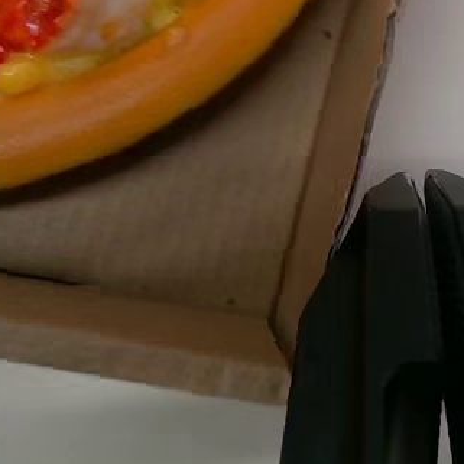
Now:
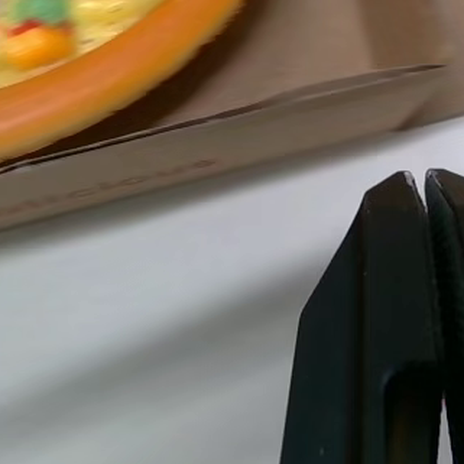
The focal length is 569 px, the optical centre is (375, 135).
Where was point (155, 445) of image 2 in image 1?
out of view
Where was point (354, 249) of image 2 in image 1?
on the gripper
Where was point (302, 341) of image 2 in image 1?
on the gripper
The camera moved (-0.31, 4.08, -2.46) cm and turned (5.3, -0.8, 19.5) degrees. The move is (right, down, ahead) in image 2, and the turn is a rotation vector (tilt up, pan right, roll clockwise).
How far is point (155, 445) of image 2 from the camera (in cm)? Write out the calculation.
Same point in image 1: out of view, so can't triangulate
Depth by eye ≈ 10.8 cm
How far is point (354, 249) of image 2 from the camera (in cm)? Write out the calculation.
Same point in image 1: it moves with the camera, so can't triangulate
Depth by eye ≈ 7.3 cm
